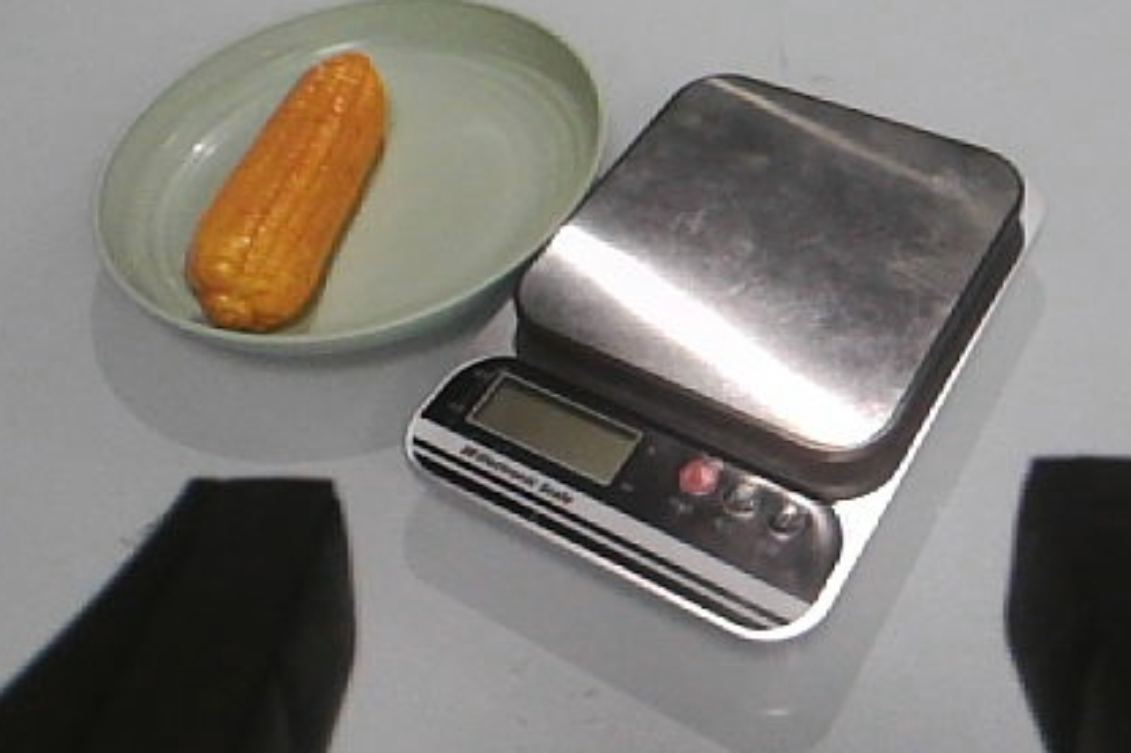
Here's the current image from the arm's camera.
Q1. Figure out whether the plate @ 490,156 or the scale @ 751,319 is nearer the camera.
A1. The scale.

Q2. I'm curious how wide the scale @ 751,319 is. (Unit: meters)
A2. Approximately 0.139 meters.

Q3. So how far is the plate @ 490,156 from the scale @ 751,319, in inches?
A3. Approximately 6.3 inches.

